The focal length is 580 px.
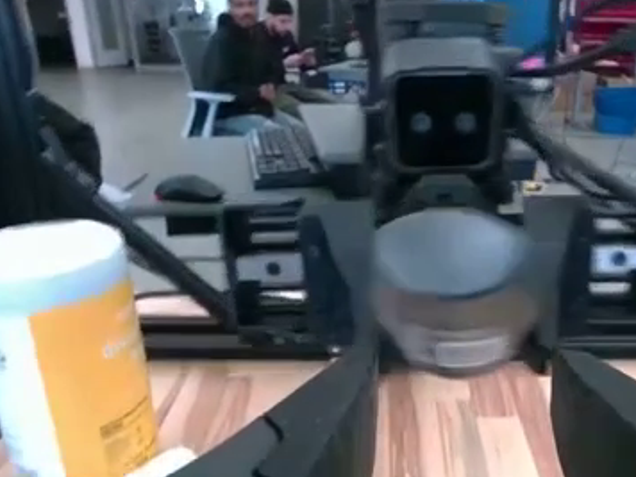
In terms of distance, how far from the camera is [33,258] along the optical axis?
1.404ft

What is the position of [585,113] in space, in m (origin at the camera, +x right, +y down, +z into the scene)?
(2.610, -1.234, 5.417)

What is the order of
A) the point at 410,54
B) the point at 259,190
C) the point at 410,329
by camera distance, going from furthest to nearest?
the point at 259,190
the point at 410,54
the point at 410,329

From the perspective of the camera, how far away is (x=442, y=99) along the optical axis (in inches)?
9.08

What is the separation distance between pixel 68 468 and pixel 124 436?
4.2cm

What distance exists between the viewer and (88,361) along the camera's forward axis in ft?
1.44

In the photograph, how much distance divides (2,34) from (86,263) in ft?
0.93

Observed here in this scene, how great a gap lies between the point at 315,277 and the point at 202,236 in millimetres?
869

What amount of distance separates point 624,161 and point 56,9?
5096 millimetres

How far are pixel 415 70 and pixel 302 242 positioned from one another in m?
0.08

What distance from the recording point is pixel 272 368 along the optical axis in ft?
2.19

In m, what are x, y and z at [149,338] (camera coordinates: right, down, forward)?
(-0.195, 0.119, 0.714)

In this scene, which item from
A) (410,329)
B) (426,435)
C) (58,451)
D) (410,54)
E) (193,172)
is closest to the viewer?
(410,329)

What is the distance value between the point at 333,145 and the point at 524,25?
0.41 m

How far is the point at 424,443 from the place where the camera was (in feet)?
1.73

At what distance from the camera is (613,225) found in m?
0.23

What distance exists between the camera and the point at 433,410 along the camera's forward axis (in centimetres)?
57.6

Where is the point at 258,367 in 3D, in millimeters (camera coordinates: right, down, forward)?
(-66, 147, 672)

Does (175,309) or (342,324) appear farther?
(175,309)

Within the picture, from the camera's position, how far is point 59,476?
0.46 metres

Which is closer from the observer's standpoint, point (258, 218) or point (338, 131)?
point (258, 218)

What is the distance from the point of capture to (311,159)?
1155 millimetres
